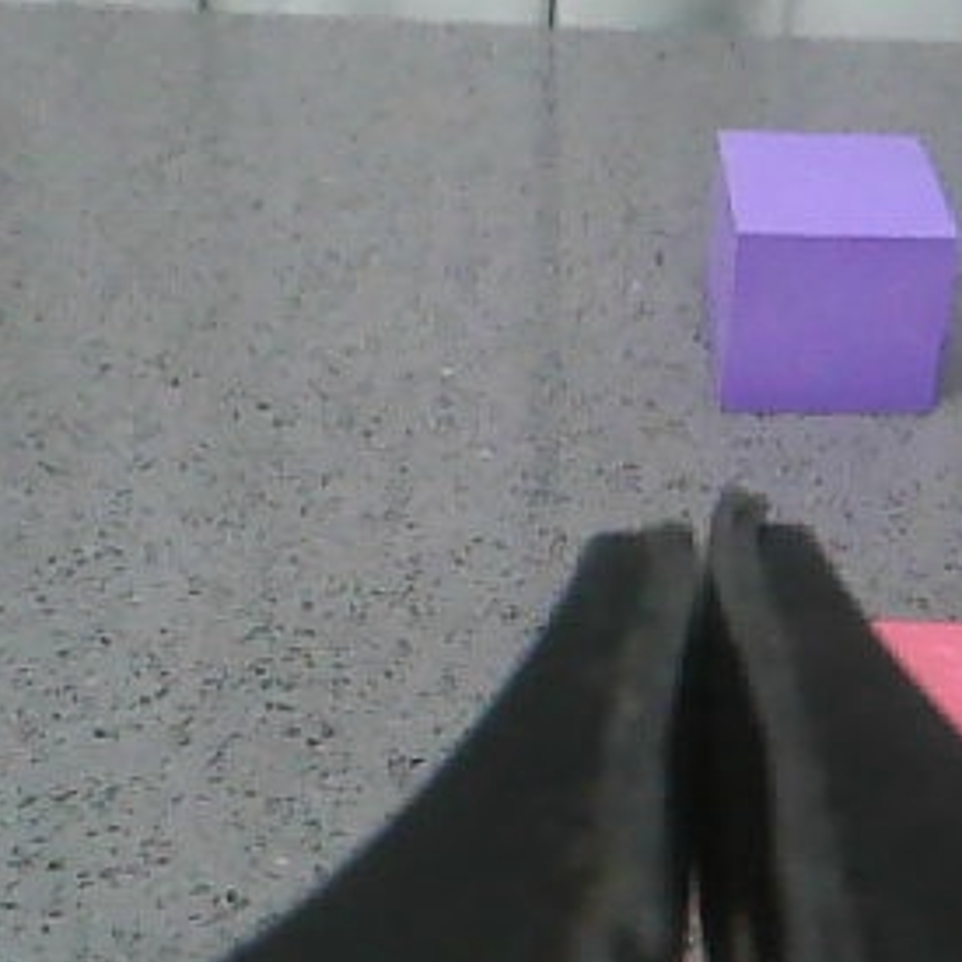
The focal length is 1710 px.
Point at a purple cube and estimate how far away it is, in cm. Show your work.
Position in the image: (837, 232)
Endpoints: (834, 134), (834, 411)
Apparent size = 411 - 134 = 277 px
Actual size ≈ 8.1 cm
Depth = focal length · actual size / apparent size = 1710 · 8.1 / 277 = 50.0 cm
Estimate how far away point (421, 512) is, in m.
0.44
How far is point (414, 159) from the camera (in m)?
0.60
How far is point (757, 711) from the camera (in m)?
0.09
